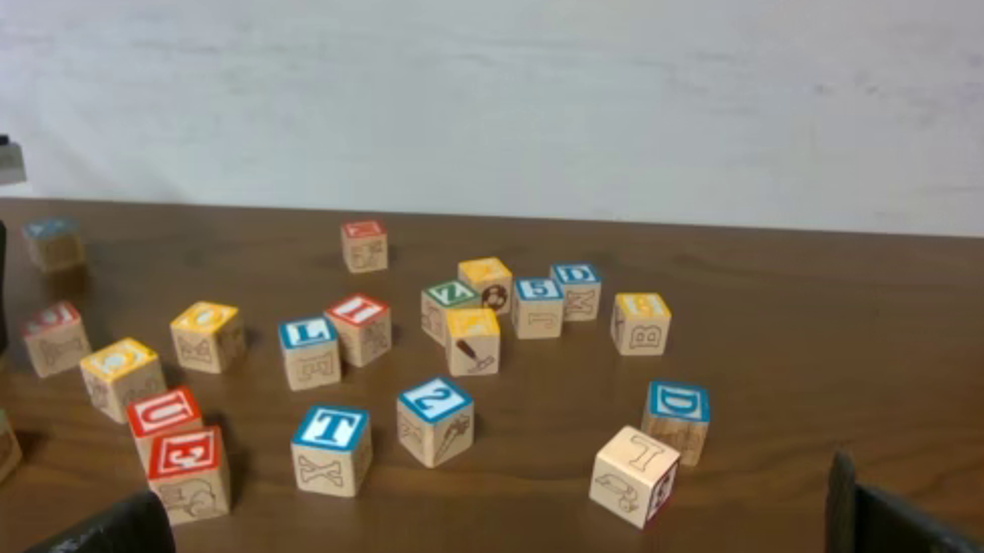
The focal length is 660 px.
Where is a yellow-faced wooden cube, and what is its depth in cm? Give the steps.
Location: (121, 368)
Endpoints: (90, 397), (158, 363)
Size in the image = sqrt((158 - 90)**2 + (397 - 363)**2) = 76 px
Actual size ~ 4.1 cm
Depth = focal length * actual size / size in the image = 660 * 4.1 / 76 = 35.6 cm
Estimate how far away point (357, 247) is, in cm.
50.5
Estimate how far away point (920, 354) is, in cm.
45.6
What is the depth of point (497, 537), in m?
0.30
